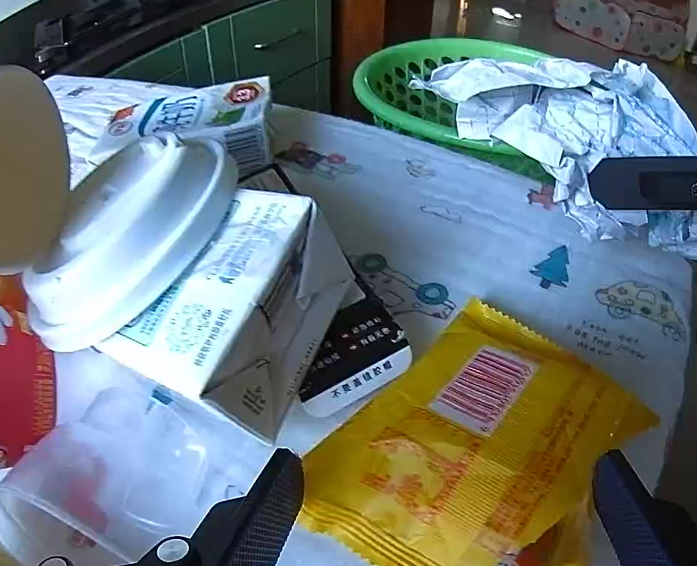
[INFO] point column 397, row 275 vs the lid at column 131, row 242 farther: Point column 397, row 275.
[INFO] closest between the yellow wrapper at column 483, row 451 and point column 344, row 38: The yellow wrapper at column 483, row 451.
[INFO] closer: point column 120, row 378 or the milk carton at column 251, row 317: The milk carton at column 251, row 317.
